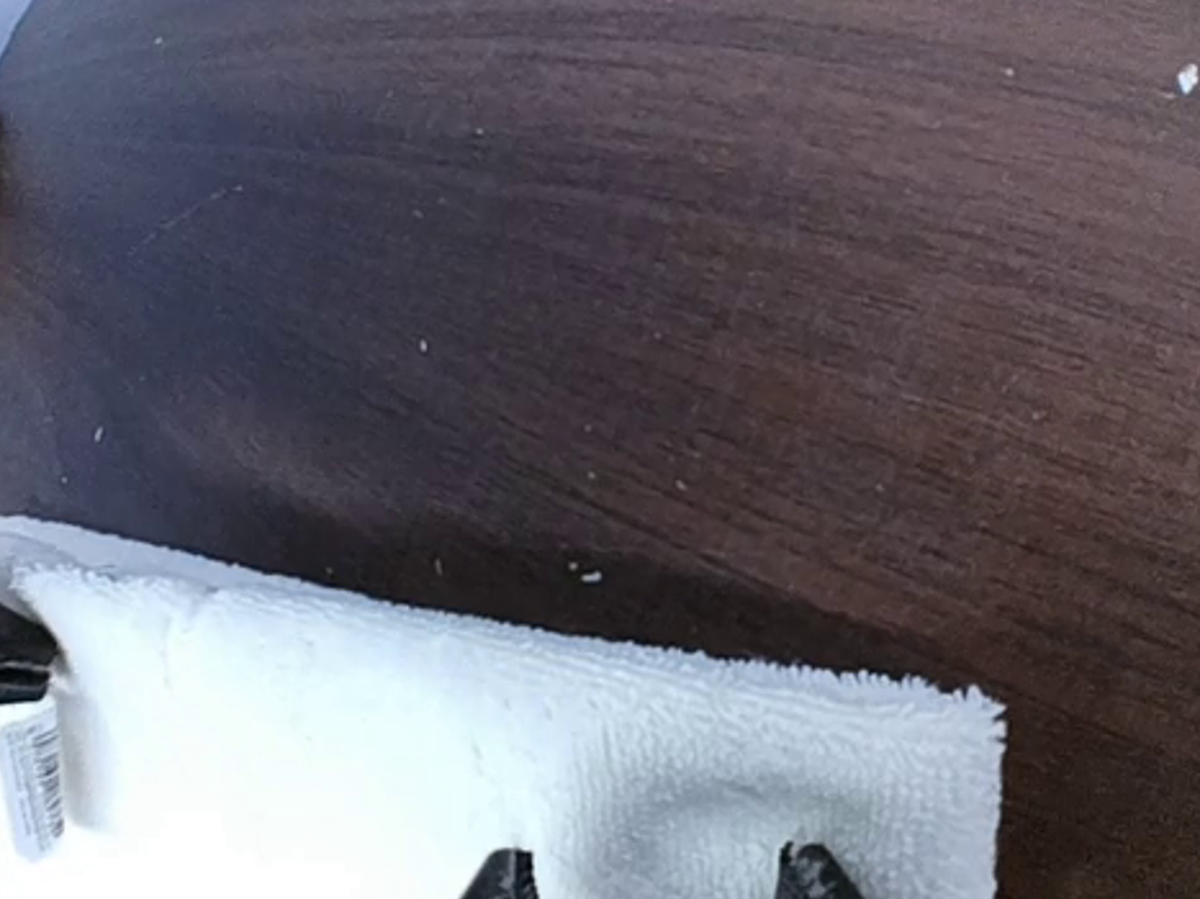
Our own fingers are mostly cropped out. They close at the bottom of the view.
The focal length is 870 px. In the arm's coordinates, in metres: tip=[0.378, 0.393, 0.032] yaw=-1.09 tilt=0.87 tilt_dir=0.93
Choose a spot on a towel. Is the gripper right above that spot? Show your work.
Towel: at (299, 761)
Spot straight below the gripper: (674, 881)
Error right in the picture: about -0.059 m
Error up in the picture: about 0.012 m
Picture right, in the arm's axes = (cos(yaw), sin(yaw)) = (cos(-1.09), sin(-1.09)) = (0.462, -0.887)
Picture up, in the arm's axes = (-sin(yaw), cos(yaw)) = (0.887, 0.462)
Move = error right * picture right + error up * picture up = -0.059 * (0.462, -0.887) + 0.012 * (0.887, 0.462) = (-0.017, 0.058) m
New position = tip + move = (0.378, 0.393) + (-0.017, 0.058) = (0.361, 0.451) m
Length of the move = sqrt((-0.017)^2 + 0.058^2) = 0.060 m
Lined up (within 0.02 m)? 0.060 >= 0.02, so no
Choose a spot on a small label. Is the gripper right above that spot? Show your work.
Small label: at (29, 746)
Spot straight below the gripper: (674, 881)
Error right in the picture: about -0.145 m
Error up in the picture: about 0.006 m
Picture right, in the arm's axes = (cos(yaw), sin(yaw)) = (cos(-1.09), sin(-1.09)) = (0.462, -0.887)
Picture up, in the arm's axes = (-sin(yaw), cos(yaw)) = (0.887, 0.462)
Move = error right * picture right + error up * picture up = -0.145 * (0.462, -0.887) + 0.006 * (0.887, 0.462) = (-0.062, 0.131) m
New position = tip + move = (0.378, 0.393) + (-0.062, 0.131) = (0.316, 0.524) m
Length of the move = sqrt((-0.062)^2 + 0.131^2) = 0.145 m
Lined up (within 0.02 m)? 0.145 >= 0.02, so no
